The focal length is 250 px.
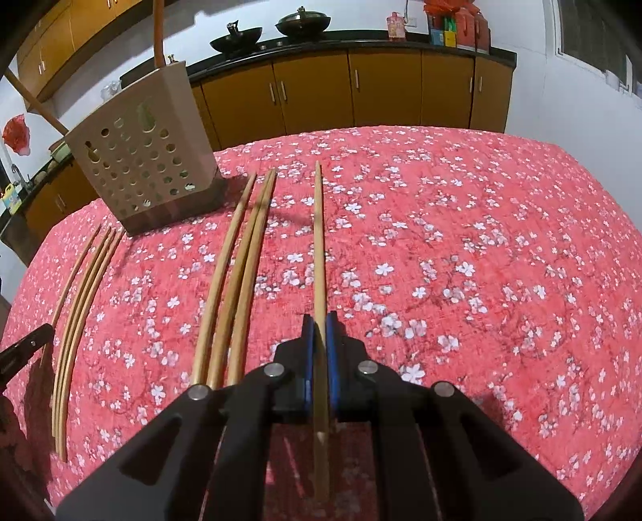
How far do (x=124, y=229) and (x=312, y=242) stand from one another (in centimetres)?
23.8

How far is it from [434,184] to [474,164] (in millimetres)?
82

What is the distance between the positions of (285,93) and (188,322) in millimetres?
1267

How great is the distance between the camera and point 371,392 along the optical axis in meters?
0.070

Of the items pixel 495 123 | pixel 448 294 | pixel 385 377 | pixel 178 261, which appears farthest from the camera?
pixel 495 123

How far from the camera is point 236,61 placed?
2.834ft

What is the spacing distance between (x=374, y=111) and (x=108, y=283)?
1.402m

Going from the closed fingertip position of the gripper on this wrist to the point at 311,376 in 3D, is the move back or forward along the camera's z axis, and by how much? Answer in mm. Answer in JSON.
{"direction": "back", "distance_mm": 51}

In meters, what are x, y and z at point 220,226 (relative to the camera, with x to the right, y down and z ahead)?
(-0.085, -0.030, 0.198)

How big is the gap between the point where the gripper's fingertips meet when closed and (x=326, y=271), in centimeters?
3.9

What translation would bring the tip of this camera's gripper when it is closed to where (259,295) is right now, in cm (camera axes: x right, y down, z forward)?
(-3.9, -1.6, 1.8)

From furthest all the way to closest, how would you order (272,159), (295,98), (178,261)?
(295,98), (272,159), (178,261)

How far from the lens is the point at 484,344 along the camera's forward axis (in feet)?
0.351

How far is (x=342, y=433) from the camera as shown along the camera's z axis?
93mm

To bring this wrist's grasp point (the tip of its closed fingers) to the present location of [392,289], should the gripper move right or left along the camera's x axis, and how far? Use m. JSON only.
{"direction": "right", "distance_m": 0.041}

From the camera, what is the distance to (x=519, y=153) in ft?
0.821

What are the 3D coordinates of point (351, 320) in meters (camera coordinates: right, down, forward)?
(0.017, 0.032, 0.130)

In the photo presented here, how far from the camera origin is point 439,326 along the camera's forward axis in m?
0.119

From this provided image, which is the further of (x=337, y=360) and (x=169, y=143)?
(x=169, y=143)

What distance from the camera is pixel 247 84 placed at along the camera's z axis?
3.152 ft

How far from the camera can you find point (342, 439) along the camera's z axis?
9.1 cm

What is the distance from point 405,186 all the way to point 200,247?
0.185 metres

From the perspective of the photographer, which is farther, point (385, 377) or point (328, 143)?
point (328, 143)

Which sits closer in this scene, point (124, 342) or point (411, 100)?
point (124, 342)

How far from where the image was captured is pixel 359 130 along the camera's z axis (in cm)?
30.0

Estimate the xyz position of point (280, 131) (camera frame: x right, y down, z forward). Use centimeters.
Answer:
(-21.6, -70.6, 119.7)

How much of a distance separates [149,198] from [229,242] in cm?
10.9
